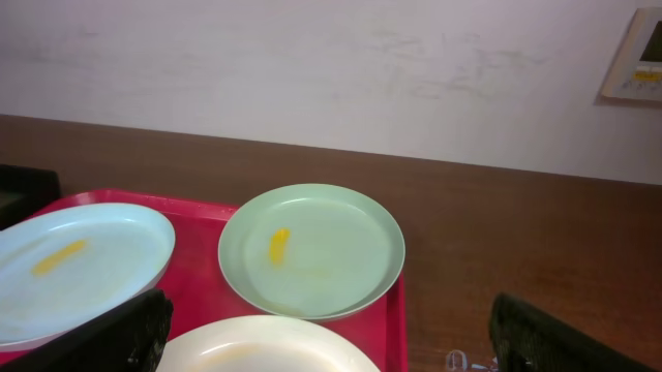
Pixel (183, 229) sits 38.9 centimetres from the camera.
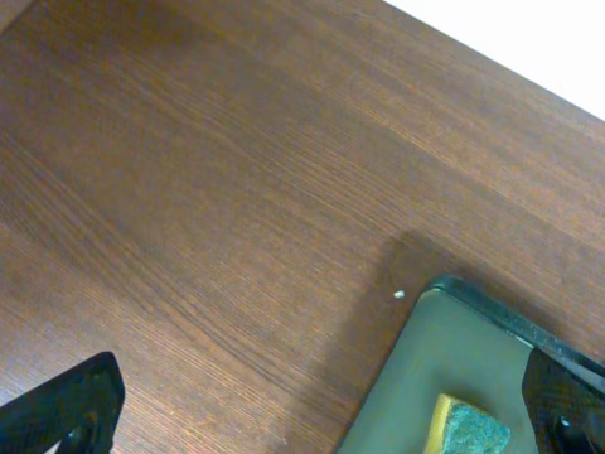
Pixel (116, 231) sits 38.6 centimetres from the camera.
